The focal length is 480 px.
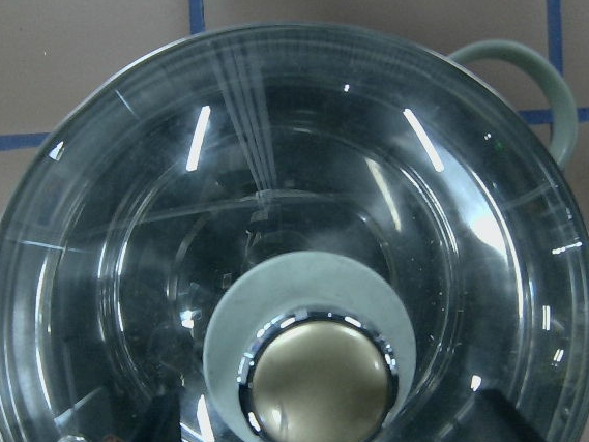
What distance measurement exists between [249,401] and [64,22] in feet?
0.924

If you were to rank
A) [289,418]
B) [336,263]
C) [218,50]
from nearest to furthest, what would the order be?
[289,418] < [336,263] < [218,50]

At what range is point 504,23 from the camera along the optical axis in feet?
1.054

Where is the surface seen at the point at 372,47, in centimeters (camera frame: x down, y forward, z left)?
(-6.5, 18.1, -2.9)

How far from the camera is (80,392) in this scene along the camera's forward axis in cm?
19.3

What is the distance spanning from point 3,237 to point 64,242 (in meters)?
0.021

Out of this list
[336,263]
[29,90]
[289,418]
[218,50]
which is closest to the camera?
[289,418]

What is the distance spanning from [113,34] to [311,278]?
24.2cm

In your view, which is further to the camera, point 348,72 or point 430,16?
point 430,16

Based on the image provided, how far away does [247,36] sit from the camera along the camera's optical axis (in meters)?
0.179

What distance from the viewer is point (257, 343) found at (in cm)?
13.1

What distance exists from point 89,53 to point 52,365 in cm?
20.6

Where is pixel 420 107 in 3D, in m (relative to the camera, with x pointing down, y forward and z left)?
(-0.045, 0.192, -0.050)

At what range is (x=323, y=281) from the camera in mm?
146

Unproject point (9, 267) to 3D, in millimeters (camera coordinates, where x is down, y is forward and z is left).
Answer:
(18, 179, 107)

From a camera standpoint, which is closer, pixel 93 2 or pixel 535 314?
pixel 535 314

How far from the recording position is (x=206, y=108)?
19.3 centimetres

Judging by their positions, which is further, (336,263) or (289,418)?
(336,263)

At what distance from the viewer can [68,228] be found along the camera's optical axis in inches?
7.44

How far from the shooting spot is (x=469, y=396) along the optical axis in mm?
211

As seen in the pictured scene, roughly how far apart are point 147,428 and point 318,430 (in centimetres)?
4.5

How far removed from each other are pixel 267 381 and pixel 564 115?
0.561ft

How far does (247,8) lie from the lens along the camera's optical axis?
1.018ft
